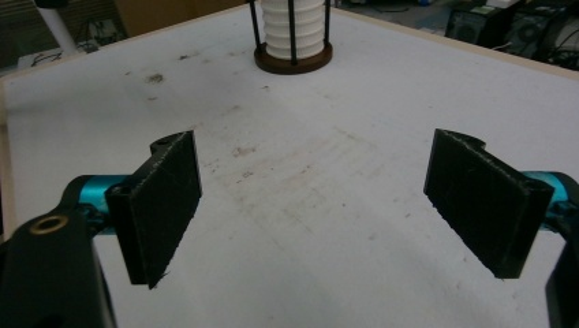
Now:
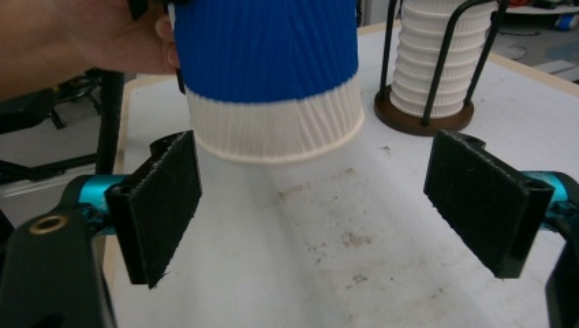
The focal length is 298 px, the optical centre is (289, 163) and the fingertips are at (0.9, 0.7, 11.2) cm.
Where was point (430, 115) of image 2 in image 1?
[297, 56]
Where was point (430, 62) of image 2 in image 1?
[286, 9]
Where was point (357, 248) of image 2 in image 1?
[244, 156]
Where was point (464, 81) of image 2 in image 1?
[318, 23]
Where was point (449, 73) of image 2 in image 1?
[302, 16]
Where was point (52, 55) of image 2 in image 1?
out of view
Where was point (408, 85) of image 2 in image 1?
[275, 32]
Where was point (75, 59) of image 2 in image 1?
out of view
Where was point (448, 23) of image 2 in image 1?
out of view
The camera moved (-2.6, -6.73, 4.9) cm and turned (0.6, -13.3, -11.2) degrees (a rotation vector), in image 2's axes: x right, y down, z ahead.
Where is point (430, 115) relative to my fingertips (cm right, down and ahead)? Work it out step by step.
Match in image 1: (297, 56)
Lens distortion: small
Without the rotation = (297, 56) rotated by (-0.6, 13.3, 11.2) degrees = (389, 66)
Disparity in y = 66 - 115 = -49 px
Pixels from centre = 66 - 163 = -97 px
Depth = (focal length * move down - pixels from centre * move ahead) / disparity = (298 * (-6.73) - (-97) * 4.9) / (-49) = (-2005.54 - (-475.3)) / (-49) = -1530.24 / (-49) = 31.2 cm
Right of the camera = (x - centre x) * depth / focal length = (430 - 289) * 31.2 / 298 = 14.8 cm
Down from the camera = (y - centre y) * depth / focal length = (115 - 163) * 31.2 / 298 = -5.0 cm
Offset = (right, down, depth) - fingertips = (14.8, -5.0, 31.2) - (0.9, 0.7, 11.2) = (13.9, -5.7, 20.0) cm
Would the fingertips close on that exact spot? no
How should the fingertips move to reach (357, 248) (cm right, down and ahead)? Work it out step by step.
Match in image 1: (244, 156)
Lens distortion: small
Without the rotation = (244, 156) rotated by (-0.6, 13.3, 11.2) degrees = (315, 157)
Disparity in y = 157 - 248 = -91 px
Pixels from centre = 157 - 163 = -6 px
Depth = (focal length * move down - pixels from centre * move ahead) / disparity = (298 * (-6.73) - (-6) * 4.9) / (-91) = (-2005.54 - (-29.4)) / (-91) = -1976.14 / (-91) = 21.7 cm
Right of the camera = (x - centre x) * depth / focal length = (357 - 289) * 21.7 / 298 = 5.0 cm
Down from the camera = (y - centre y) * depth / focal length = (248 - 163) * 21.7 / 298 = 6.2 cm
Offset = (right, down, depth) - fingertips = (5.0, 6.2, 21.7) - (0.9, 0.7, 11.2) = (4.1, 5.5, 10.5) cm
Would the fingertips close on that exact spot? no
